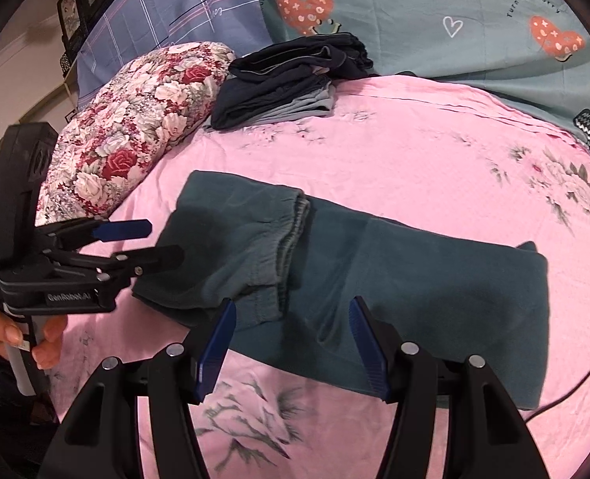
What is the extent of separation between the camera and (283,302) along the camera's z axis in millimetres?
173

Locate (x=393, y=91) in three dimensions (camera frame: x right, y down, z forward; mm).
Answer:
(190, -286, 375)

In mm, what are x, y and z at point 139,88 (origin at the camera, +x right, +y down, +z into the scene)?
(-360, -353, 392)

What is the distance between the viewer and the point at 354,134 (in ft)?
1.051

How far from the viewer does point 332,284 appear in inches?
6.92

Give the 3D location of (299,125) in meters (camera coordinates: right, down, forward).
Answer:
(0.008, -0.188, 0.369)

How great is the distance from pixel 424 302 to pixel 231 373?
142 millimetres

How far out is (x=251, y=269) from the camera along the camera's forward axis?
159 millimetres

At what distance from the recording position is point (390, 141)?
0.965 ft

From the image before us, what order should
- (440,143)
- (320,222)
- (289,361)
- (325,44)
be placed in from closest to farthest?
(289,361)
(320,222)
(440,143)
(325,44)

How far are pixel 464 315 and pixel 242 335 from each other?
155 millimetres

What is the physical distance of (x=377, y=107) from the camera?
0.358m

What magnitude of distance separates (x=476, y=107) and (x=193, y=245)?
20.03 inches

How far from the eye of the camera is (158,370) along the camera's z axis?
0.060 meters

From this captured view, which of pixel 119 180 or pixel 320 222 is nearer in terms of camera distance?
pixel 320 222

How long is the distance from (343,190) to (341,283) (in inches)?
4.68

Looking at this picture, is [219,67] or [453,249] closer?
[453,249]

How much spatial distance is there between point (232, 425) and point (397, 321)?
0.130 meters

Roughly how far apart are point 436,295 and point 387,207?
110 mm

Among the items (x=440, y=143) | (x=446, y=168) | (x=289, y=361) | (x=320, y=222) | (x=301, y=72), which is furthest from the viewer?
(x=301, y=72)

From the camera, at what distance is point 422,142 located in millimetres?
281

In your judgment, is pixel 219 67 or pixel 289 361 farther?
pixel 219 67

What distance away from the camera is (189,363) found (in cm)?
6.9
